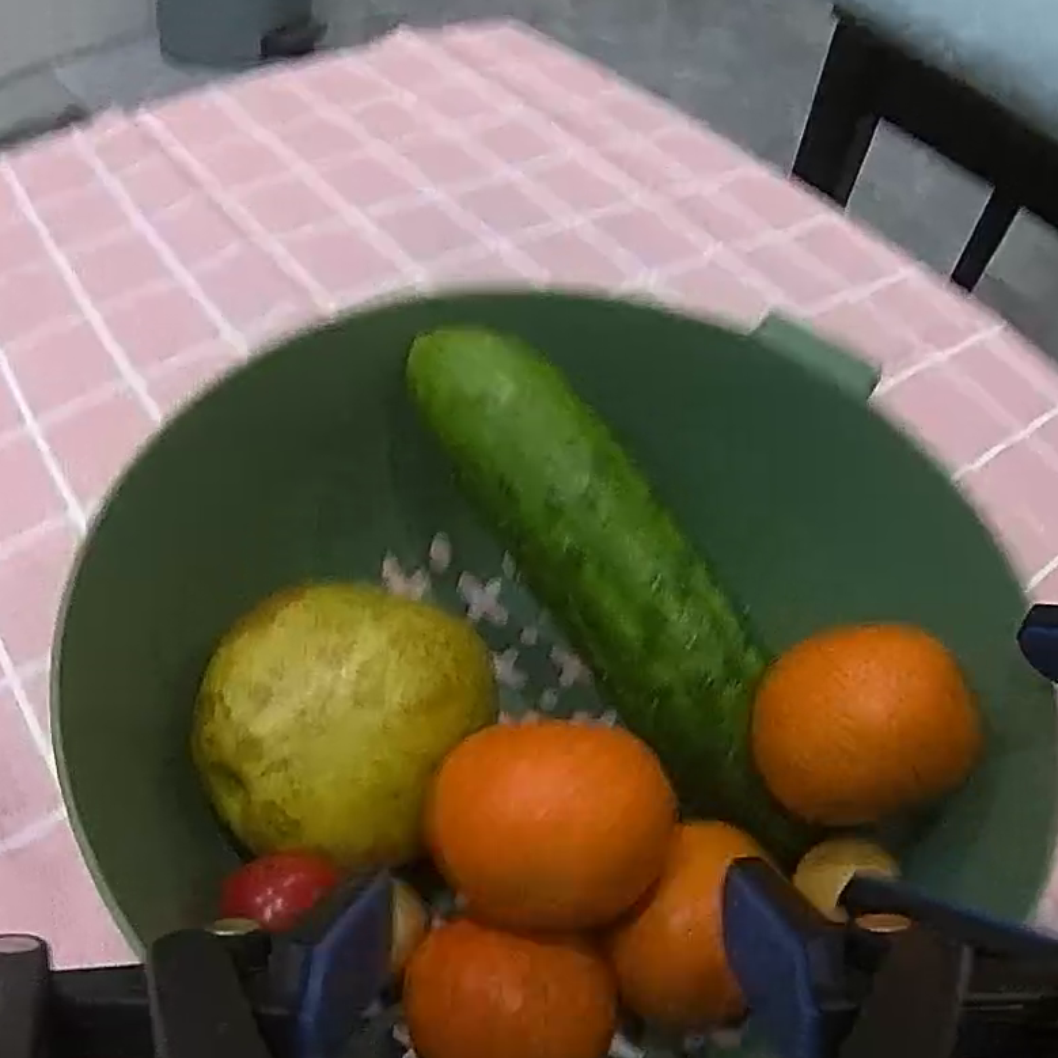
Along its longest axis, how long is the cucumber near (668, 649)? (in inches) roughly 5.6 in
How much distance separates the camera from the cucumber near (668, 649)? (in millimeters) roughly 221 mm
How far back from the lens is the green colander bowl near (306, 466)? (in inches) roughly 9.3 in
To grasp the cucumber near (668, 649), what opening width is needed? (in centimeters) roughly 3.5 cm
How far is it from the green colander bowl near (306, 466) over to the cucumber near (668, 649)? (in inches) roughly 3.8 in
